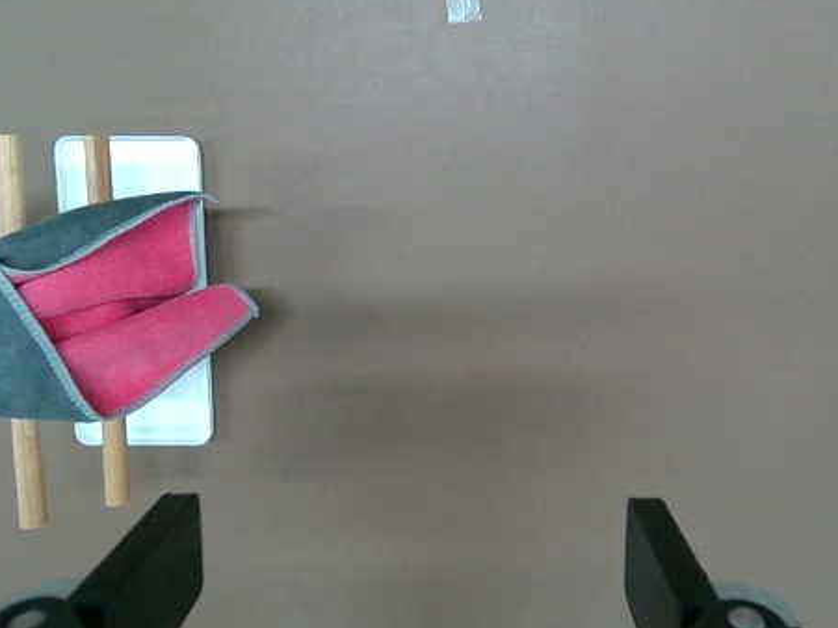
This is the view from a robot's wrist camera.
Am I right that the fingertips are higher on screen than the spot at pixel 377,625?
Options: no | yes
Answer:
yes
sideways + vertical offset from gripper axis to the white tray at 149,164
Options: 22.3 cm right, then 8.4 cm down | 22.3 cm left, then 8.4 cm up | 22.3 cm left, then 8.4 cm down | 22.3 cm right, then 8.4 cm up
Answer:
22.3 cm left, then 8.4 cm up
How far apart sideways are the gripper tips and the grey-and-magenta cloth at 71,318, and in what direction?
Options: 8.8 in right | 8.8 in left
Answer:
8.8 in left
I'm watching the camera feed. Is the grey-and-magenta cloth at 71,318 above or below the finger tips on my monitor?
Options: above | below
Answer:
above
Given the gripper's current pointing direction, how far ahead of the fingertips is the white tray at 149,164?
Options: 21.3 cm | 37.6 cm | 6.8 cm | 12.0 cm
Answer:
37.6 cm
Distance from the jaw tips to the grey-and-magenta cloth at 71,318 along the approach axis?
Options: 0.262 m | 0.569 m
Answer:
0.262 m
